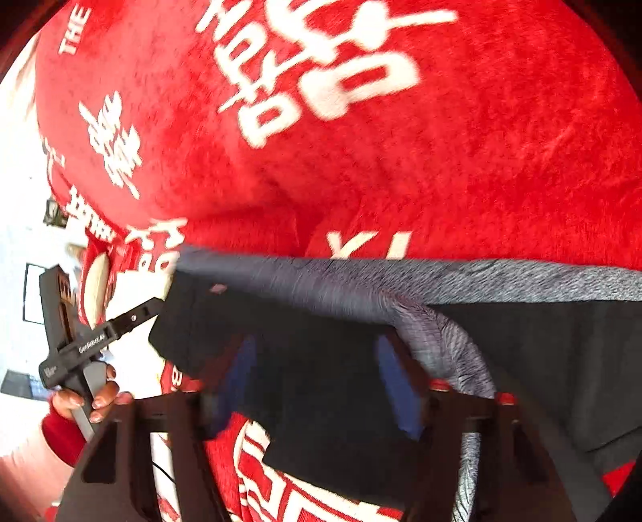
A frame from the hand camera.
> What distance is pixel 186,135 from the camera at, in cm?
19.7 cm or so.
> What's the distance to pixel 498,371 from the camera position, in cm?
About 14.1 cm.
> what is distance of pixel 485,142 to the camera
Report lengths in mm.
The depth is 108 mm.
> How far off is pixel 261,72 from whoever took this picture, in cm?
Estimated at 12.1 cm.
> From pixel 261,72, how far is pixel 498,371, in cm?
Roughly 27.3 cm in a straight line.
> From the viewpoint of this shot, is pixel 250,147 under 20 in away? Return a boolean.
True
